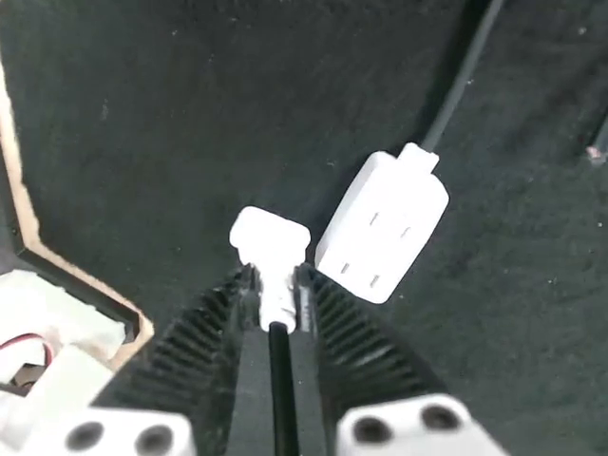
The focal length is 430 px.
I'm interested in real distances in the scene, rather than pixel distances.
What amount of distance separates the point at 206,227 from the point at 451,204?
96 mm

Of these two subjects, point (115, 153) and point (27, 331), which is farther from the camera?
point (27, 331)

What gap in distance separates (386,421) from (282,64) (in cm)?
11.0

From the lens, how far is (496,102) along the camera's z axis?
0.142 meters

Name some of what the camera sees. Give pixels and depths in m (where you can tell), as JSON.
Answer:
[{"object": "small white two-prong plug", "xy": [271, 249]}, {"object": "white outlet socket block", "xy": [382, 228], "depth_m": 0.151}]

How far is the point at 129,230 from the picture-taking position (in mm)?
178

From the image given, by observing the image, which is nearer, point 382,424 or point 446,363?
point 382,424

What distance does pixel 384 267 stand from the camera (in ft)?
0.517

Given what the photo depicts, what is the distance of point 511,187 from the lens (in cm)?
15.6

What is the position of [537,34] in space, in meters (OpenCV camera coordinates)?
(0.072, -0.057, 0.131)

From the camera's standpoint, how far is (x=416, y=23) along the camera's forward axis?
13.2 centimetres

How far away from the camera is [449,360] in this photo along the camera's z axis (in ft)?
0.661

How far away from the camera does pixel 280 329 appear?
121 mm

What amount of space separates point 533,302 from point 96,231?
18.4 cm

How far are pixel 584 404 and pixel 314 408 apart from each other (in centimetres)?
13.2

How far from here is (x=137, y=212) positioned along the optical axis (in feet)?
0.569

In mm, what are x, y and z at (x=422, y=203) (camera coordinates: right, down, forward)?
(42, -6, 147)
